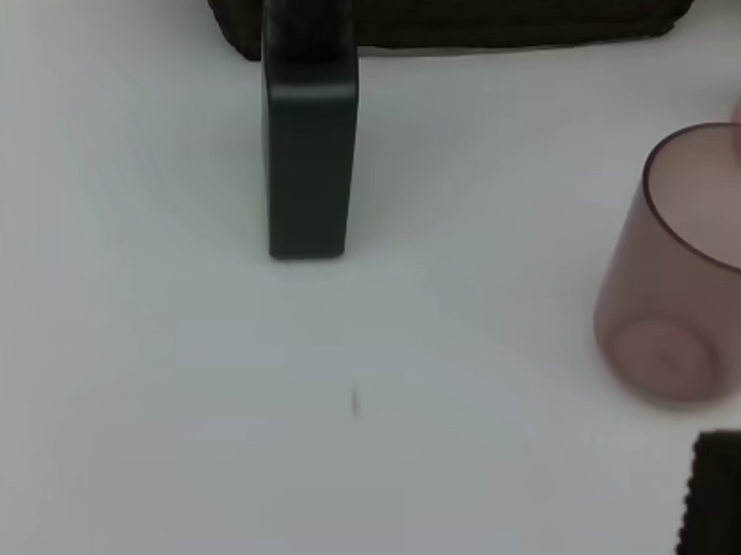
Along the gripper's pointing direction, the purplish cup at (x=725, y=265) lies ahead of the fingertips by 21.3 centimeters.
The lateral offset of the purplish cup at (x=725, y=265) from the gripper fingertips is 13.6 centimeters to the right.
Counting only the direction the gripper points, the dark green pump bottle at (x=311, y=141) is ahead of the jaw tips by 27.8 centimeters.
